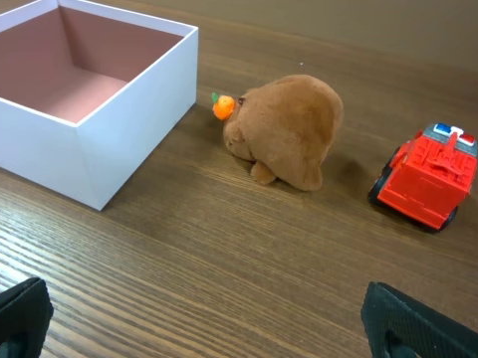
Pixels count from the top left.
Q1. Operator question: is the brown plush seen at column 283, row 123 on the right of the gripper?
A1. yes

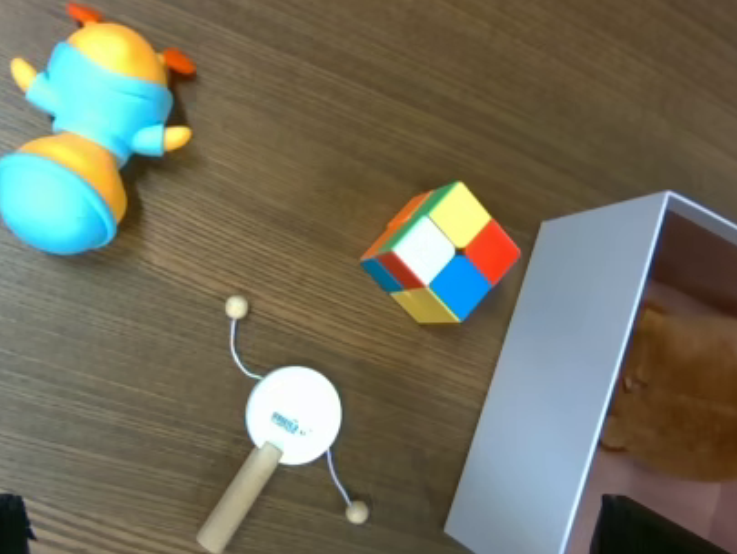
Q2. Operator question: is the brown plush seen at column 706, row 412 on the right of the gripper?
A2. yes

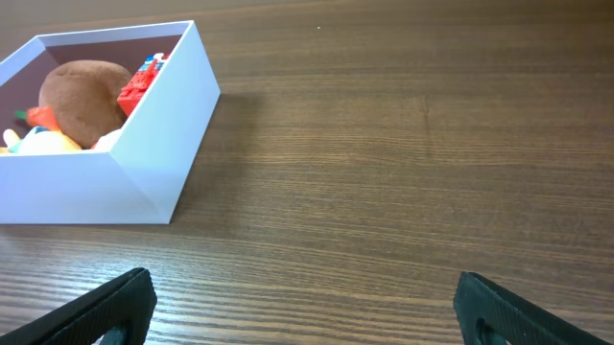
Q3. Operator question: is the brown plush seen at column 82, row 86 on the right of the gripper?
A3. no

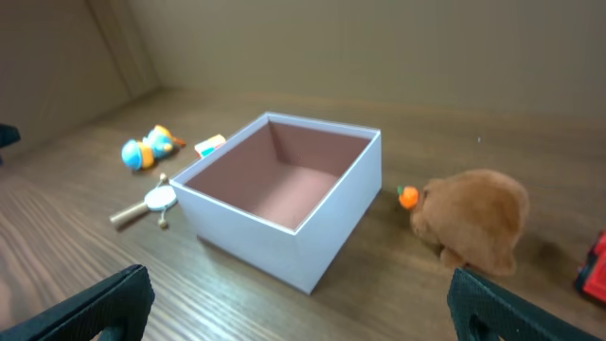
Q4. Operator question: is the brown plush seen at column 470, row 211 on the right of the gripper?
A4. yes

